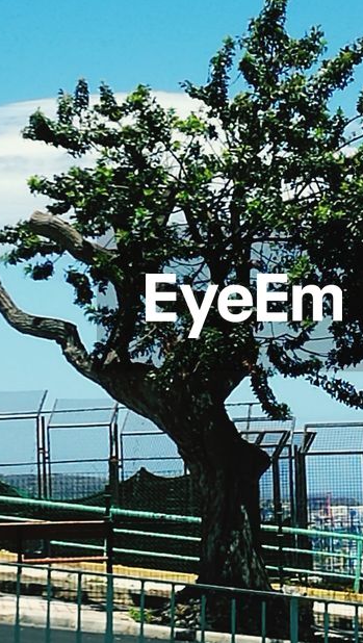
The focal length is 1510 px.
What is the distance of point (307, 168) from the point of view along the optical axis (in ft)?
68.3

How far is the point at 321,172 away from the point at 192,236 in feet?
6.71

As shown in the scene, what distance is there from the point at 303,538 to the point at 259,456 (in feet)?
15.2

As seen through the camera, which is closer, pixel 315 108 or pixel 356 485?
pixel 315 108

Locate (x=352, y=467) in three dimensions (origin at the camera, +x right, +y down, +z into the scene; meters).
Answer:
(2.97, 2.55, 26.24)

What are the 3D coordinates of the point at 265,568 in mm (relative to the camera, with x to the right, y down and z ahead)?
(1222, 3580, 21885)

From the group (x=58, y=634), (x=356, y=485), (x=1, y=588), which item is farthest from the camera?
(x=356, y=485)

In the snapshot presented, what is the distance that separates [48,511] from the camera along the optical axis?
26.8 metres

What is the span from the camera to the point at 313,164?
20.8m

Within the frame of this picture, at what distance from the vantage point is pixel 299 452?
1035 inches

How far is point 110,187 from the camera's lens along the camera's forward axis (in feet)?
70.4

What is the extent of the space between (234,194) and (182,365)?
249 cm

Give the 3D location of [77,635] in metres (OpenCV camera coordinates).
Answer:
(-0.98, 2.96, 14.32)

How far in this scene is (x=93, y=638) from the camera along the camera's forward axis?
16499 millimetres

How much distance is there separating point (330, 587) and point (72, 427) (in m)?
5.72

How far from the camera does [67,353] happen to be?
2228 centimetres

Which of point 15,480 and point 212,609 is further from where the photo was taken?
point 15,480

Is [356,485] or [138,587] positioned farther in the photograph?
[356,485]

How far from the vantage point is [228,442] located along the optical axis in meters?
21.7

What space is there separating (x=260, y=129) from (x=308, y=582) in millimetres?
8082

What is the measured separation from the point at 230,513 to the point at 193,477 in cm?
84

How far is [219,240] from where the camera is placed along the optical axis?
21259 mm

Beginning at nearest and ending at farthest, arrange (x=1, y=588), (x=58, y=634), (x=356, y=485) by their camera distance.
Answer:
1. (x=58, y=634)
2. (x=1, y=588)
3. (x=356, y=485)
